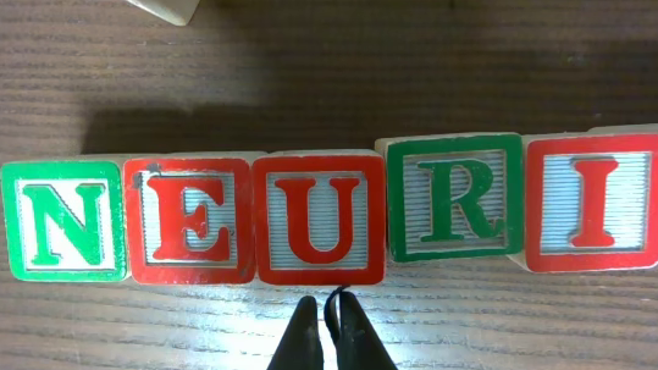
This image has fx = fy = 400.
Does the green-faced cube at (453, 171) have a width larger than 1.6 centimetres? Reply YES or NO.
YES.

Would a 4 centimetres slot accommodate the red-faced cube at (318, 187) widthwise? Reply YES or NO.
YES.

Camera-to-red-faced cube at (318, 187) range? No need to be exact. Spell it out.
Nine centimetres.

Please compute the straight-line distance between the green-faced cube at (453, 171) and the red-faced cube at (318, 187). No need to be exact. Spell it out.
Three centimetres.

